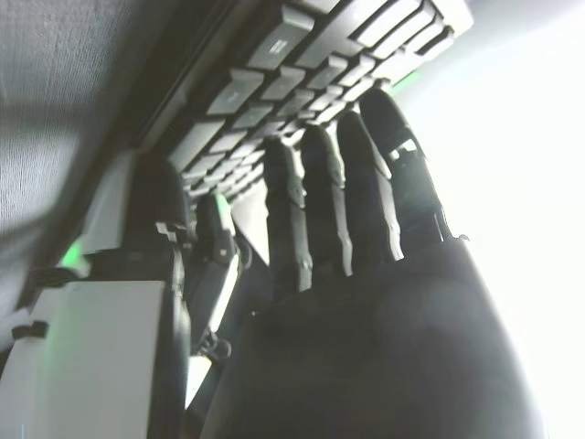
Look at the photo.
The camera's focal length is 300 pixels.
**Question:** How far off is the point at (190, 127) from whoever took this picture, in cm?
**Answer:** approx. 10.5 centimeters

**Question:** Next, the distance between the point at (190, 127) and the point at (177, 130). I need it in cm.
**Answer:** approx. 0.5 centimeters

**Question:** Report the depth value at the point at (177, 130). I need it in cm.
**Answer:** approx. 10.6 centimeters

